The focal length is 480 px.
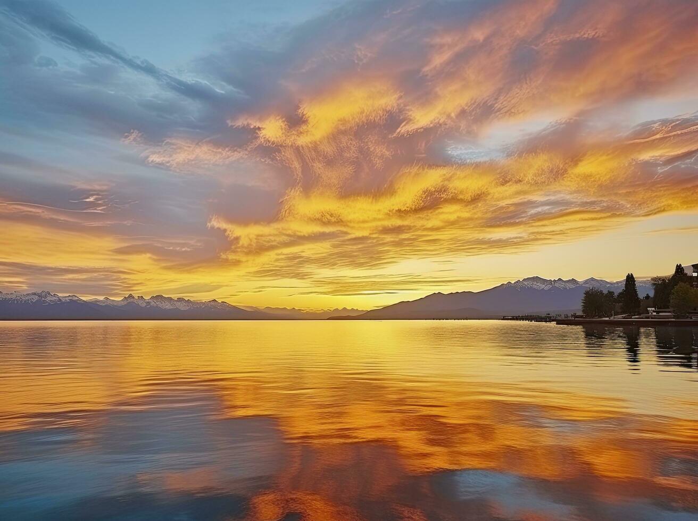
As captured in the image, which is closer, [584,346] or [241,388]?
[241,388]

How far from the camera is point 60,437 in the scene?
17.7m

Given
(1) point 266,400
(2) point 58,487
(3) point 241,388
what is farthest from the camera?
(3) point 241,388

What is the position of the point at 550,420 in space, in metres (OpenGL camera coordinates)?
(8.56, -6.79, -20.25)

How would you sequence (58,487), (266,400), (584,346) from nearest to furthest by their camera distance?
1. (58,487)
2. (266,400)
3. (584,346)

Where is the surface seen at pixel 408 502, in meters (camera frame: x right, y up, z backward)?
(1.38, -5.64, -11.12)

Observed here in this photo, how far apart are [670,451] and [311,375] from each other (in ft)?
84.9

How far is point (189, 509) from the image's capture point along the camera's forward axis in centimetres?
1096

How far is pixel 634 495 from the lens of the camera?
11.6 metres

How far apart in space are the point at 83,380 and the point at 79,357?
24305 mm

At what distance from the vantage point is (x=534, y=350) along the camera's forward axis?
214ft

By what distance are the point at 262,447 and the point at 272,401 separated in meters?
9.49

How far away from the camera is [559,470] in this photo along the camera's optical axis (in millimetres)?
13469

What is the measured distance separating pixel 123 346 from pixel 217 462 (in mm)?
73782

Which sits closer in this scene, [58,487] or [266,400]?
[58,487]

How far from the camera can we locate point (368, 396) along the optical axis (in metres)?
26.8

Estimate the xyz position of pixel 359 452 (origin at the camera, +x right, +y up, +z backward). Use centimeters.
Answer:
(34, -621, -1540)

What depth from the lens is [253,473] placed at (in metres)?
13.4

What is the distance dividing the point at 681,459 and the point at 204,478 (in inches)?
560

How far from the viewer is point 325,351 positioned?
68750 millimetres

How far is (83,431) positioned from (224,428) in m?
5.41

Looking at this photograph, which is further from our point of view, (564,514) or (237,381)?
(237,381)

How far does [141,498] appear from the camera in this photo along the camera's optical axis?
11.6 metres
